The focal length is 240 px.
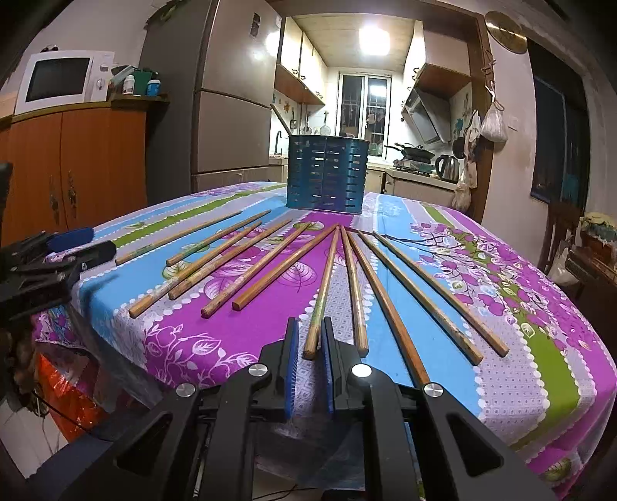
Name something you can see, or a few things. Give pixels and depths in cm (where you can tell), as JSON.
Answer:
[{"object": "holder", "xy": [326, 177], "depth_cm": 40.1}, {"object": "chopstick", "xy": [322, 285], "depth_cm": 18.1}, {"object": "counter", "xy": [513, 385]}]

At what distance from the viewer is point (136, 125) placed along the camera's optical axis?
0.652 meters

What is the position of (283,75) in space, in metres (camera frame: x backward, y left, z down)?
(-1.735, 0.225, -1.777)

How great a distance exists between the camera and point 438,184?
1.373m

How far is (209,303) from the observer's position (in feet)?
0.480

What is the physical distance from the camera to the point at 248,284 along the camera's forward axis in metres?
0.181

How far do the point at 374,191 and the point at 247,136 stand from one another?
214.7cm

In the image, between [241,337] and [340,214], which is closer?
[241,337]

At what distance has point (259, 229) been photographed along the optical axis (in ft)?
1.015

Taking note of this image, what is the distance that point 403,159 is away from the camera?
73.72 inches

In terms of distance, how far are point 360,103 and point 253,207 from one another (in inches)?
136.88

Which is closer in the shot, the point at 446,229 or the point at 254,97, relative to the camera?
the point at 446,229

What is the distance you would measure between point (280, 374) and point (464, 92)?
217.6 centimetres

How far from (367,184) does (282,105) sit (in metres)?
1.479

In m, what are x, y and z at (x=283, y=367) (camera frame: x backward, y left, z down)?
(-0.080, 0.009, 0.038)

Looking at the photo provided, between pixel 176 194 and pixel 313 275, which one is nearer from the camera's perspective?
pixel 313 275

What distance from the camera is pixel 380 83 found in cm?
266.7

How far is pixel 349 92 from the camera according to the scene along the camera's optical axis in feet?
9.331
